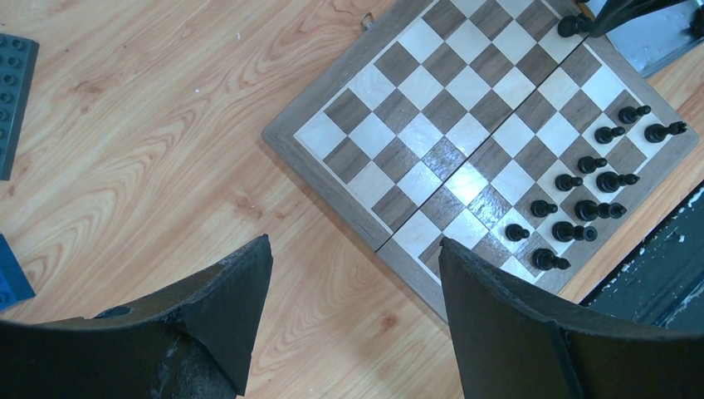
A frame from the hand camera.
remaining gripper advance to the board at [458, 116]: 180 mm
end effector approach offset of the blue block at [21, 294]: 49 mm
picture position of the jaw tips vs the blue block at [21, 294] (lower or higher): higher
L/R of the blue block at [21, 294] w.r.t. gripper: left
